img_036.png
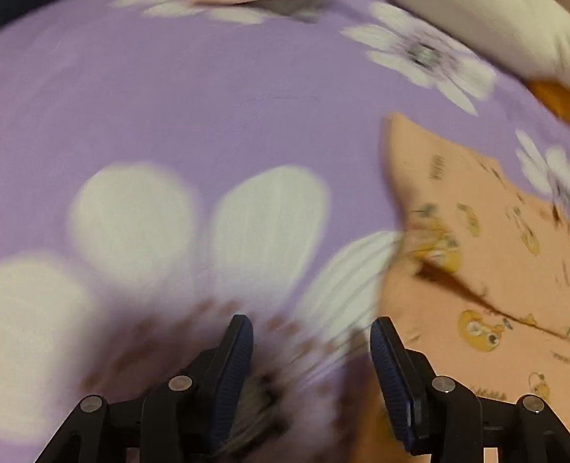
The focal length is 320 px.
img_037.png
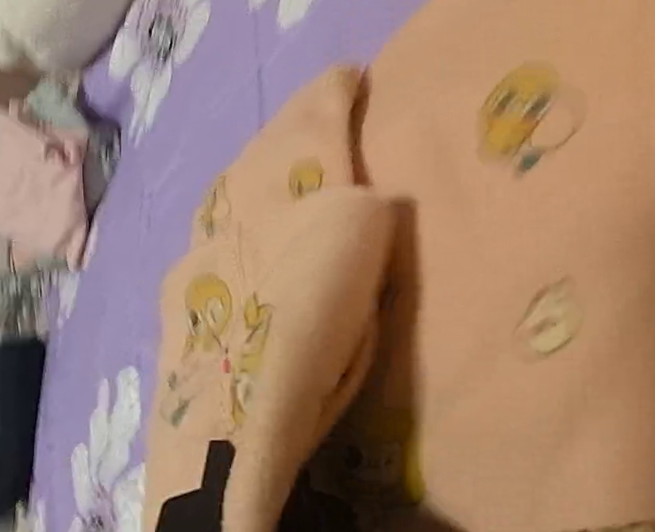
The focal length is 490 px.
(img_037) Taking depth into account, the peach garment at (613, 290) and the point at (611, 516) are 39 mm apart.
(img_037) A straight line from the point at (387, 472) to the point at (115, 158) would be 583 mm long.
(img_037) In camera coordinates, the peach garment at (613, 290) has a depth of 79 mm.
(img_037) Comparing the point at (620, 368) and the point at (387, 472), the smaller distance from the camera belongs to the point at (620, 368).
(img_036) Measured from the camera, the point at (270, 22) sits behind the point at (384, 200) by 142 mm.
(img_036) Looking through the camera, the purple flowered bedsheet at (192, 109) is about 190 mm away.
